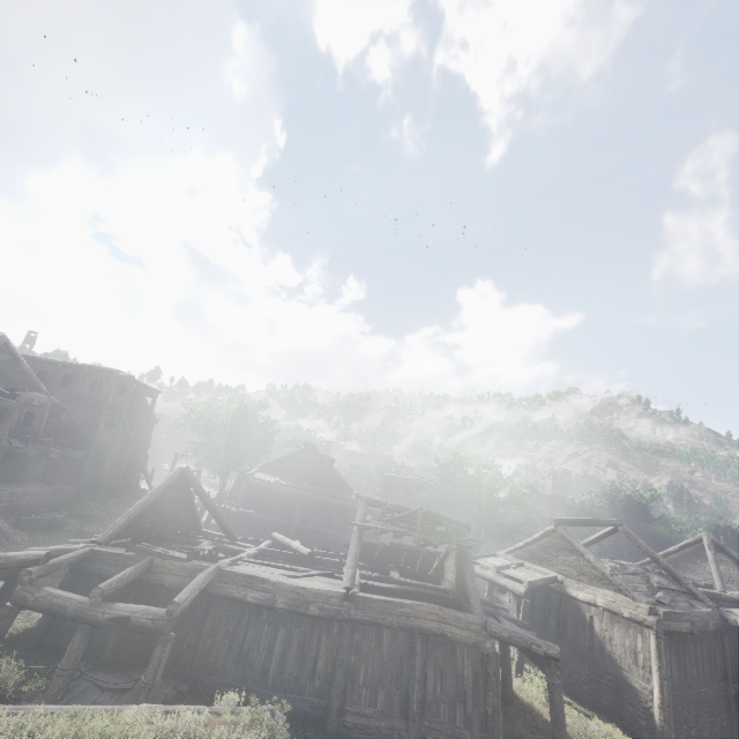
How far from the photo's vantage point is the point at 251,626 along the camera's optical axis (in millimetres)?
12016

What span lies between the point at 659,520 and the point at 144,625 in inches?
1634

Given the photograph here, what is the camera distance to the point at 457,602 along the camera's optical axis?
14266mm

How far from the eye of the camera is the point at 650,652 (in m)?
15.2

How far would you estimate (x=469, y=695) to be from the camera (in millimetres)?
11344

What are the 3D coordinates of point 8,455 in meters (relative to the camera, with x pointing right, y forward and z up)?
(-22.11, 22.64, -5.27)

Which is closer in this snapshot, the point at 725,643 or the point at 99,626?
the point at 99,626

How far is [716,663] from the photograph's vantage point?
16.5 m

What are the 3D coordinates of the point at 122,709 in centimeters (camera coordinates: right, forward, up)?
(-378, 567, -522)

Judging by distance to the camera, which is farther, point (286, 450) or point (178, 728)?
point (286, 450)

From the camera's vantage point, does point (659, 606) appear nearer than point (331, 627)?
No

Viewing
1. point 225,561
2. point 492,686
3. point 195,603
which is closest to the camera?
point 492,686

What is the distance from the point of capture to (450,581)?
1686cm

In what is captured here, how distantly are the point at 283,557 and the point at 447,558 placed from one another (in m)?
8.22

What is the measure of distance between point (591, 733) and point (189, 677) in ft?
48.9

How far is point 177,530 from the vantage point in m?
19.0

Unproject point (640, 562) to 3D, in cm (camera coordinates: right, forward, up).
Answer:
(2081, 2839, -1486)

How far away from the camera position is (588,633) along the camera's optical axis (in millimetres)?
17562

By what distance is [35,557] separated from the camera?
35.9 ft

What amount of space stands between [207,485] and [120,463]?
128 ft

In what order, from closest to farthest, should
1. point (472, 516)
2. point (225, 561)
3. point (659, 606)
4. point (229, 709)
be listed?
point (229, 709), point (225, 561), point (659, 606), point (472, 516)

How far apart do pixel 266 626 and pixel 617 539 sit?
3657 centimetres

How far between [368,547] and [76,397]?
26.1 metres
